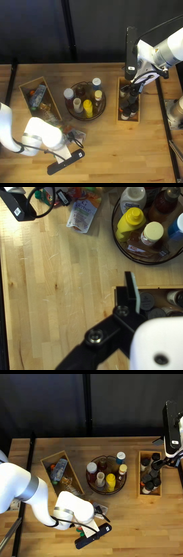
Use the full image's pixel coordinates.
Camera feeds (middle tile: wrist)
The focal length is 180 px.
Which is further into the scene, the point at (95, 297) or the point at (159, 209)? -> The point at (95, 297) lies farther out.
Which is further into the scene, the point at (63, 361) or the point at (109, 212)? -> The point at (109, 212) lies farther out.
Which is further into the scene, the point at (32, 336) or the point at (175, 288)? -> The point at (32, 336) lies farther out.
The point at (63, 309) to the point at (63, 361), how far? I need it in cm. -> My estimate is 47.3 cm.
